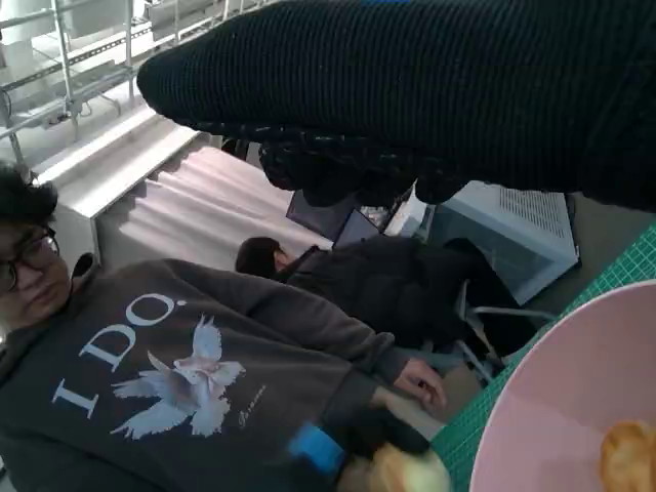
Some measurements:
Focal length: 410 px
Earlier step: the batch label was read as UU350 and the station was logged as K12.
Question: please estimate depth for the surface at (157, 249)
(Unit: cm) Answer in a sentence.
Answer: The camera is separated from the surface at (157, 249) by 332 centimeters.

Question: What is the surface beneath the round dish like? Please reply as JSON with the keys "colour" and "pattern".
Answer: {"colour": "green", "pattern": "grid lines"}

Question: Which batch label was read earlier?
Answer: UU350

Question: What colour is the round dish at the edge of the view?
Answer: Light pink

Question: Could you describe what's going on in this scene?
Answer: A person with glasses and a dark printed hoodie is beside a work surface, with a blurred bread-like item near a dark-gloved hand. Another person in dark clothes sits further back near some screens and a white cabinet-like object. A large black ribbed shape covers much of the top of the view.

